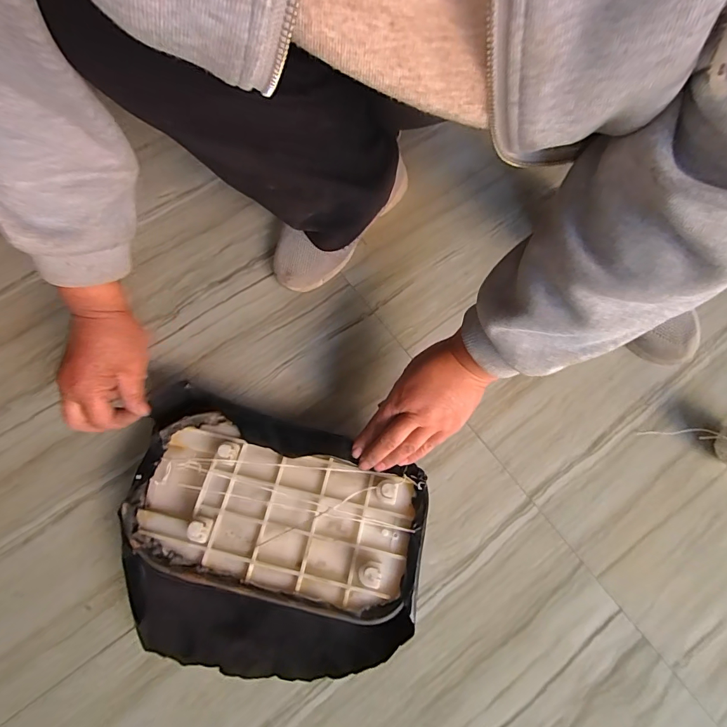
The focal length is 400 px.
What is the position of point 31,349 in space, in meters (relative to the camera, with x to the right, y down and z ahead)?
(-0.420, -0.017, 0.508)

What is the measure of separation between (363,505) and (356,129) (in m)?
0.37

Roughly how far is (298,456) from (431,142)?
0.50 m

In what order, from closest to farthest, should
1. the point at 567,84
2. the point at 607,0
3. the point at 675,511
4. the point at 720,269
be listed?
1. the point at 607,0
2. the point at 567,84
3. the point at 720,269
4. the point at 675,511

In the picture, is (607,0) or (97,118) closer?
(607,0)

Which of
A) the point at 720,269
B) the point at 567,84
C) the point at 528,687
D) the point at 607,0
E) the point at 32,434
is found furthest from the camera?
the point at 32,434

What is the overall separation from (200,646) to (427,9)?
0.50 metres

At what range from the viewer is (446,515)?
42.7 cm

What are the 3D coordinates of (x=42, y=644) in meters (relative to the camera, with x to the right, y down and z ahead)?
(-0.314, 0.275, 0.392)

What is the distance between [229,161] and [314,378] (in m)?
0.25

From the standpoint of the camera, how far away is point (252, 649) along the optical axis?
0.39 m

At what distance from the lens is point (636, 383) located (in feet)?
1.56

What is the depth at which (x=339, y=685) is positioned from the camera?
0.38m

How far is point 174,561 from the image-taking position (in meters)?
0.38

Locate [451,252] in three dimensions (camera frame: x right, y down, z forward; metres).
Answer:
(0.120, -0.151, 0.547)

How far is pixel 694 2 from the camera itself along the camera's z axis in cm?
12.7

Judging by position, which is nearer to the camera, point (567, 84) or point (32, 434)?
point (567, 84)

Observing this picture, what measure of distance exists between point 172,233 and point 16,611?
47.4cm

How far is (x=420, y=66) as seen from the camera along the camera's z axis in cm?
17.3

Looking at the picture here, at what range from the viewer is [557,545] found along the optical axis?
41.5cm

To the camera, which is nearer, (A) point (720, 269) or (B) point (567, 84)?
(B) point (567, 84)

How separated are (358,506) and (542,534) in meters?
0.20

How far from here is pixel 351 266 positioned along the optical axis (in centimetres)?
53.9
